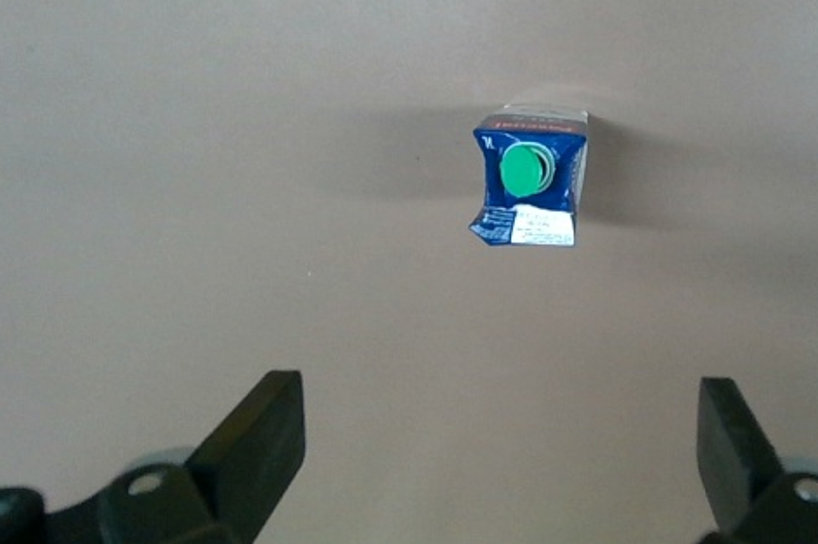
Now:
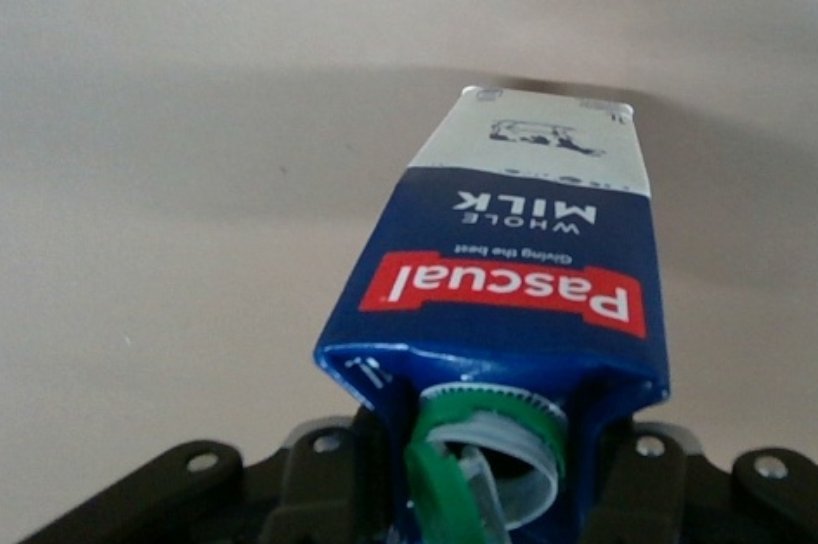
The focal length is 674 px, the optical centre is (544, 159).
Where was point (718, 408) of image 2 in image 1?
[691, 318]
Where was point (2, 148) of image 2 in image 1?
[255, 149]
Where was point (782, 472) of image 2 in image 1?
on the gripper
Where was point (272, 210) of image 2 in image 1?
[410, 185]
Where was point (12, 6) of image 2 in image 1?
[276, 65]
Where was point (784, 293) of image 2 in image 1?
[726, 234]
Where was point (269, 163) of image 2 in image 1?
[411, 155]
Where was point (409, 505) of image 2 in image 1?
moved
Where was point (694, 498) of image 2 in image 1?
on the gripper
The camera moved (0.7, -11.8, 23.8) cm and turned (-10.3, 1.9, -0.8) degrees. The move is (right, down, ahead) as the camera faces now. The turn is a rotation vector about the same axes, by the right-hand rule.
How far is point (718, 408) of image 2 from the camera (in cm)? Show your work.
Same point in image 1: (691, 318)
Lens distortion: small
Without the rotation = (691, 318) rotated by (10.3, -1.9, 0.8) degrees = (663, 195)
Disparity in y = 195 - 408 = -213 px
Pixels from centre = 195 - 159 = 36 px
Depth = (focal length × move down - pixels from centre × move ahead) / disparity = (674 × (-11.8) - 36 × 23.8) / (-213) = (-7953.2 - 856.8) / (-213) = -8810 / (-213) = 41.4 cm
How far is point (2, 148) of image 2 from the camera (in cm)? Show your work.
Same point in image 1: (255, 149)
Lens distortion: small
Without the rotation = (255, 149) rotated by (10.3, -1.9, 0.8) degrees = (223, 21)
Disparity in x = 223 - 2 = 221 px
Pixels from centre = 223 - 544 = -321 px
Depth = (focal length × move right - pixels from centre × move ahead) / disparity = (674 × 0.7 - (-321) × 23.8) / 221 = (471.8 - (-7639.8)) / 221 = 8111.6 / 221 = 36.7 cm
